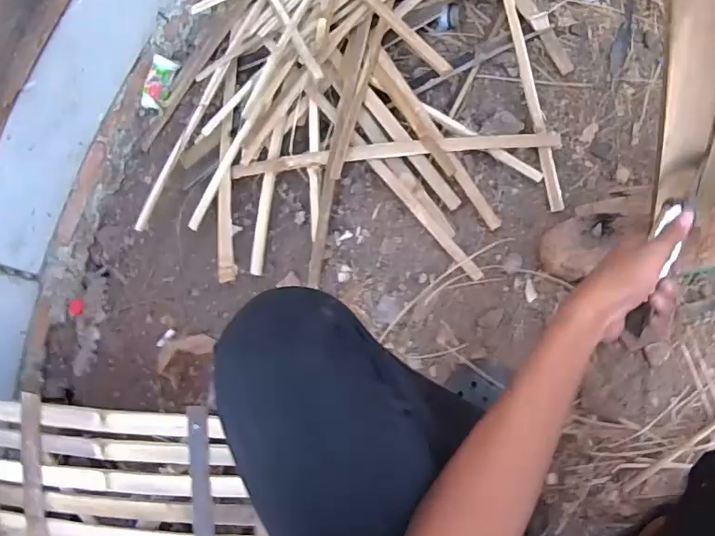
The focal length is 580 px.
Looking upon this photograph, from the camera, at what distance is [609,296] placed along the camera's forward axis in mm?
418

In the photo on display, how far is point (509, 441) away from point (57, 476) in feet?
2.332

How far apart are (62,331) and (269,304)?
34.43 inches

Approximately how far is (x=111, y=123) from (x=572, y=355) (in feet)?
3.168

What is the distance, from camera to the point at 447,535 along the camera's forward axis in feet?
1.136

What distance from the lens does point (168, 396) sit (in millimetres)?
918

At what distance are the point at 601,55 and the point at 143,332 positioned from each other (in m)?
0.865

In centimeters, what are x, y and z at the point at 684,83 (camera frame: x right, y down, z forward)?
(23.7, -14.6, 36.7)

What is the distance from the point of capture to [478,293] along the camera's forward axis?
2.519ft

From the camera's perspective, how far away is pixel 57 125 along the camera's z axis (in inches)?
35.95

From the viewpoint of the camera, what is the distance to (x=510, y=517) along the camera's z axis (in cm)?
35.8

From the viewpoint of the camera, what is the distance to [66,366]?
106.6 cm

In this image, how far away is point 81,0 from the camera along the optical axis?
837 millimetres

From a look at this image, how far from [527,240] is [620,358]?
8.08 inches

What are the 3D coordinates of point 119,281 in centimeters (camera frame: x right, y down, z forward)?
(-45.8, 1.9, 101.8)

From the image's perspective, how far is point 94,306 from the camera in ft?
3.347

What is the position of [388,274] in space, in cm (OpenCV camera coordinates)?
(4.4, 0.9, 82.3)
